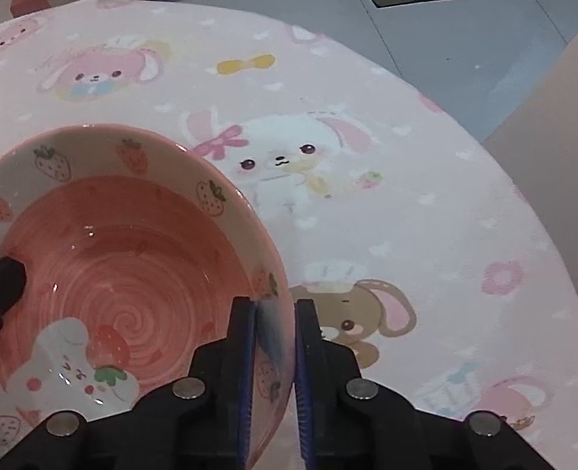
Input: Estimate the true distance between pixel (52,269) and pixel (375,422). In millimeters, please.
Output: ~134 mm
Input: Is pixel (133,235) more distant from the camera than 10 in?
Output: no
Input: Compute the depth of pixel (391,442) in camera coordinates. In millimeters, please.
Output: ~66 mm
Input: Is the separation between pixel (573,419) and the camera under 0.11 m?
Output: no
